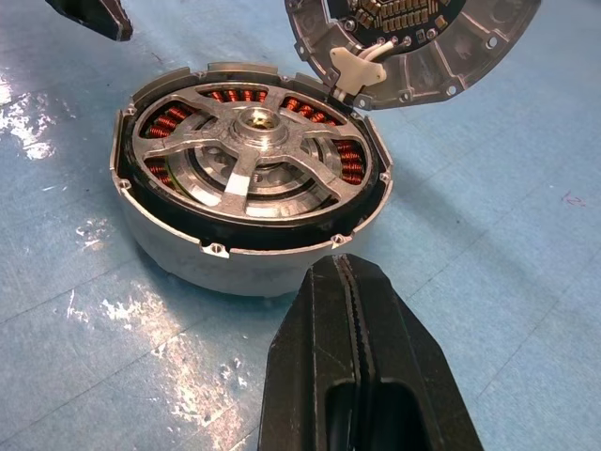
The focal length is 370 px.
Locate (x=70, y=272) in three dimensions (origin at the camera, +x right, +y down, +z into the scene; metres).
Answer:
(-0.078, 0.016, 0.127)

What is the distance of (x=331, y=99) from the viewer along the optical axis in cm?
15.7

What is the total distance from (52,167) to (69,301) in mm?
64

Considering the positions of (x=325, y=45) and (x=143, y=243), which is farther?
(x=325, y=45)

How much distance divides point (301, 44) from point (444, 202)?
0.098m

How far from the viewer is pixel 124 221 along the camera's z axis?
0.470 feet

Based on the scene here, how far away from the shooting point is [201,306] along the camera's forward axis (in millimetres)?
128

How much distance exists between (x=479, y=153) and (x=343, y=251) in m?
0.135

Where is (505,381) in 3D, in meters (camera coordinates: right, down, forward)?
(0.074, 0.055, 0.130)

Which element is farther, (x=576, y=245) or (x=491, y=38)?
(x=576, y=245)

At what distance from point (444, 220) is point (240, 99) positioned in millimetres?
106

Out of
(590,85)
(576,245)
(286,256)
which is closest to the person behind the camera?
(286,256)

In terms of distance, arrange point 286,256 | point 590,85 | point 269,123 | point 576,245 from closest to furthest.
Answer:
point 286,256, point 269,123, point 576,245, point 590,85

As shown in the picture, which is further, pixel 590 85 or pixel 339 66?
pixel 590 85

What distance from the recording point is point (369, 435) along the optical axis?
6.2cm

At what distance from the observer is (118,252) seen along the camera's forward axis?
0.135 metres

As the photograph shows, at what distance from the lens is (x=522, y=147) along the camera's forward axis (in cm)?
21.7

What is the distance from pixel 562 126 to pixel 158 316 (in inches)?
10.44

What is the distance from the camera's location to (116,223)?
0.466 ft

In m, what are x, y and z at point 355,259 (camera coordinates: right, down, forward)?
(0.014, 0.008, 0.089)

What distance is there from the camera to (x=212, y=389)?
113mm

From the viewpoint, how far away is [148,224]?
0.111 m

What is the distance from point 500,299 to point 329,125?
0.327 feet
